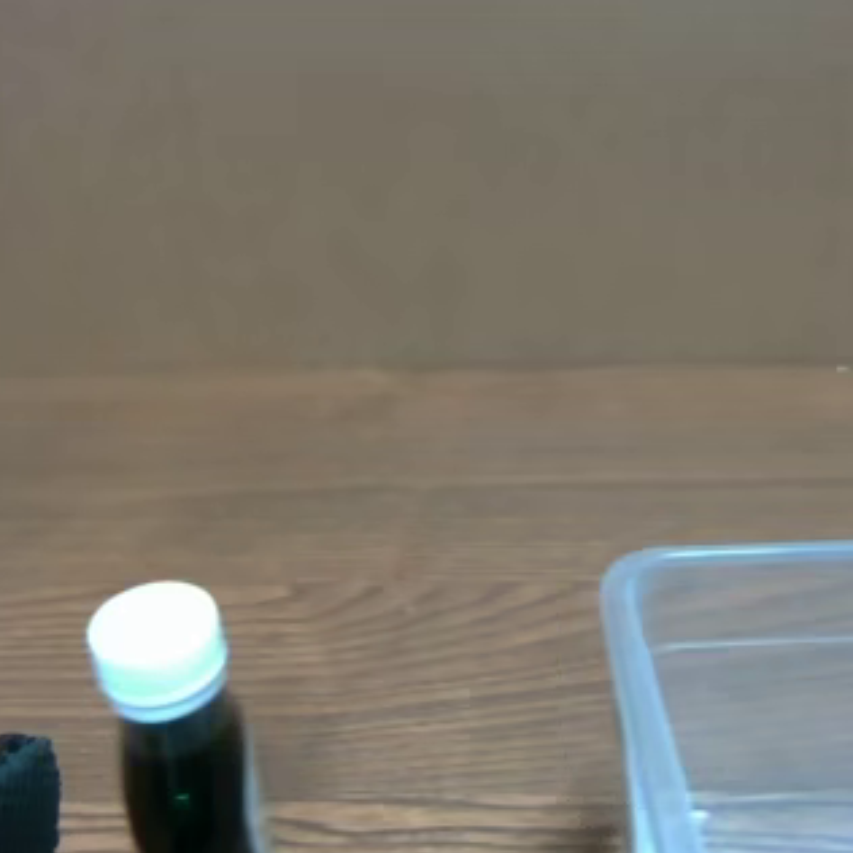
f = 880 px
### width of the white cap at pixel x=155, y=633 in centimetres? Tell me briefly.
About 3.0 cm across.

